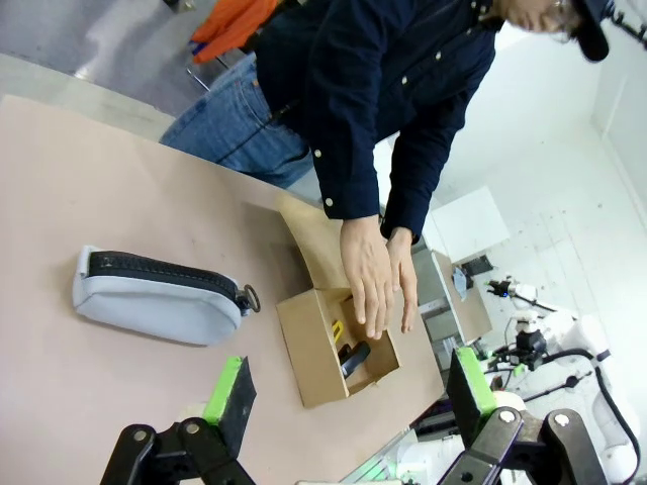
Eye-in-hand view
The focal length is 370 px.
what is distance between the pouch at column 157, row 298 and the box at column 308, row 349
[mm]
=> That's roughly 286 mm.
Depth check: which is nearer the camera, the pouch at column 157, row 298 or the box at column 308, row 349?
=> The pouch is nearer the lens.
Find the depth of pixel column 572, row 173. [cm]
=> I'd estimate 288.1 cm.
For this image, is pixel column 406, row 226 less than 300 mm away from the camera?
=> No
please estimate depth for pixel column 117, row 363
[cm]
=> About 35.0 cm from the camera.
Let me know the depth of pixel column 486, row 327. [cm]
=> The camera is 249.0 cm from pixel column 486, row 327.
